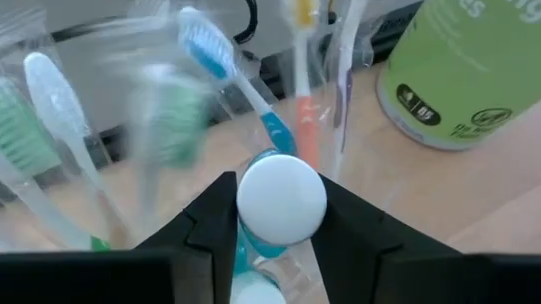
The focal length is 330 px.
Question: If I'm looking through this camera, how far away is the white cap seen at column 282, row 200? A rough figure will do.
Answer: 8 cm.

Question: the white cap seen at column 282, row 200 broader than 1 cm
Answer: Yes.

